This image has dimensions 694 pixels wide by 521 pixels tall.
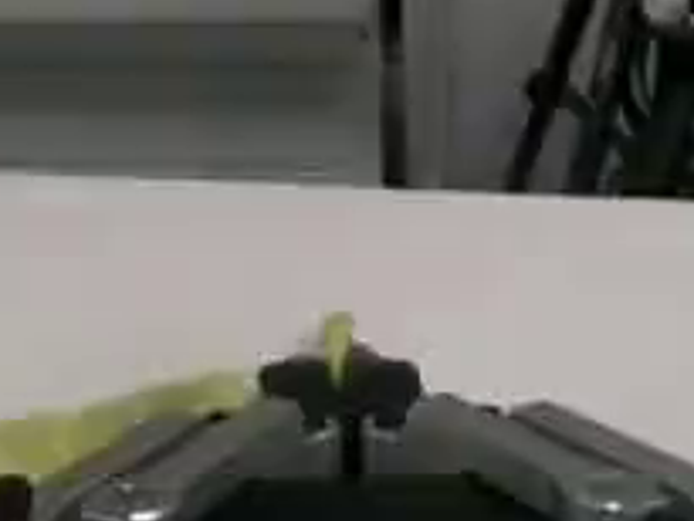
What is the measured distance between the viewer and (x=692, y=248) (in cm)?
37.1

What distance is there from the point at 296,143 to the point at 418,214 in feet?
3.02

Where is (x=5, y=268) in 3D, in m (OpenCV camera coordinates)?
(-0.116, 0.002, 0.378)

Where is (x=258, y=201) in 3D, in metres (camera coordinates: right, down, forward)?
(-0.032, -0.022, 0.410)

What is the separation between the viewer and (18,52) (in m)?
1.29

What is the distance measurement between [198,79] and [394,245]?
94.1cm

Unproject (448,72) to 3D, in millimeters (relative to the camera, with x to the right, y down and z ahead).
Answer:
(121, -227, 1338)

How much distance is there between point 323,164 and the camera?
1315 mm

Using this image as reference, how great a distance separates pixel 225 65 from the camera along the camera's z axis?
126.9 cm

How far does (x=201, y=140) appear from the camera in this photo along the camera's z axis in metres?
1.32

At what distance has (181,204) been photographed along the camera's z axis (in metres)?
0.41

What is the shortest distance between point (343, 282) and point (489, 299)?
0.05 m

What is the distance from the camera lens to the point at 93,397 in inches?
12.47

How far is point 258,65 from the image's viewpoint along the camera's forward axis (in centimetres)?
126.4

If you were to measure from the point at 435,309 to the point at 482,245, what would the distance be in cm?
4.1

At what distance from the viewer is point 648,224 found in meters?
0.39
